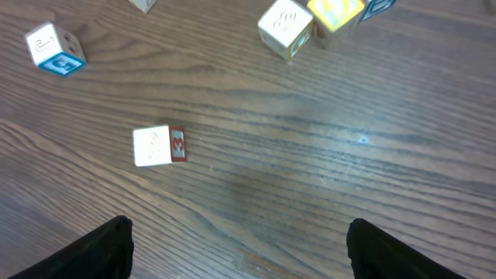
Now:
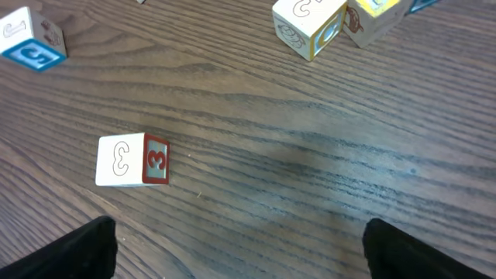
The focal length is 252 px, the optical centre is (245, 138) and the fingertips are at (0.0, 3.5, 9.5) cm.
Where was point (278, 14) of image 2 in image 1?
[262, 28]
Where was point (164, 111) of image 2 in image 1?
[177, 105]
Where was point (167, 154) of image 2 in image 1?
[183, 139]
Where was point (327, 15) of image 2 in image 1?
[299, 31]
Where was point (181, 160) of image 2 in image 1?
[195, 143]
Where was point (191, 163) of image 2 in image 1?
[203, 145]
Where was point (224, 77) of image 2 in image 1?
[222, 76]
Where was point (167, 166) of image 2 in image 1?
[185, 148]
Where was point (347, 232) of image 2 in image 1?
[319, 185]
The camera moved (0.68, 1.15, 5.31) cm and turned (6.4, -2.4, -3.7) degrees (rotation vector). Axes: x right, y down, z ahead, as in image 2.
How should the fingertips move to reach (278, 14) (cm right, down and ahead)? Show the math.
Match in image 1: (262, 28)
Lens distortion: small
Without the rotation = (262, 28) rotated by (-6.4, 2.4, 3.7) degrees = (278, 61)
Disparity in y = 61 - 14 = 47 px
Pixels from centre = 61 - 138 = -77 px
Depth = (focal length · move down - pixels from centre · move ahead) / disparity = (252 · 1.15 - (-77) · 5.31) / 47 = (289.8 - (-408.87)) / 47 = 698.67 / 47 = 14.9 cm
Right of the camera = (x - centre x) · depth / focal length = (278 - 245) · 14.9 / 252 = 2.0 cm
Down from the camera = (y - centre y) · depth / focal length = (14 - 138) · 14.9 / 252 = -7.3 cm
Offset = (right, down, depth) - fingertips = (2.0, -7.3, 14.9) - (0.0, 3.5, 9.5) = (2.0, -10.8, 5.4) cm
Is that point where the fingertips would close? no
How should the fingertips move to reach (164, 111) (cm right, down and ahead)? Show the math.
Match in image 1: (177, 105)
Lens distortion: small
Without the rotation = (177, 105) rotated by (-6.4, 2.4, 3.7) degrees = (190, 130)
Disparity in x = 190 - 164 = 26 px
Pixels from centre = 190 - 245 = -55 px
Depth = (focal length · move right - pixels from centre · move ahead) / disparity = (252 · 0.68 - (-55) · 5.31) / 26 = (171.36 - (-292.05)) / 26 = 463.41 / 26 = 17.8 cm
Right of the camera = (x - centre x) · depth / focal length = (164 - 245) · 17.8 / 252 = -5.7 cm
Down from the camera = (y - centre y) · depth / focal length = (111 - 138) · 17.8 / 252 = -1.9 cm
Offset = (right, down, depth) - fingertips = (-5.7, -1.9, 17.8) - (0.0, 3.5, 9.5) = (-5.7, -5.4, 8.3) cm
Is that point where the fingertips would close? no
